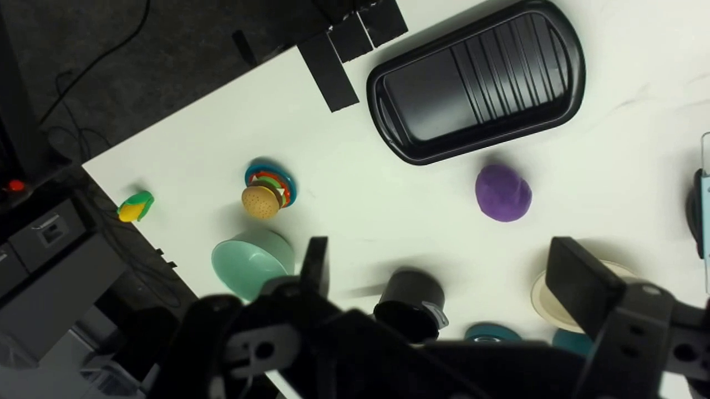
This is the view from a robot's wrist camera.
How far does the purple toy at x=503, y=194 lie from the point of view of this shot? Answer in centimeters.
54.0
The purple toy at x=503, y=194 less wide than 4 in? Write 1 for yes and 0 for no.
1
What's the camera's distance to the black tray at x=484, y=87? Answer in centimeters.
51.9
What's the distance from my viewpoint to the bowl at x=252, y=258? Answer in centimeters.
83.4
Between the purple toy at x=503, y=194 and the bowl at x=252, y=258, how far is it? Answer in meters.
0.519
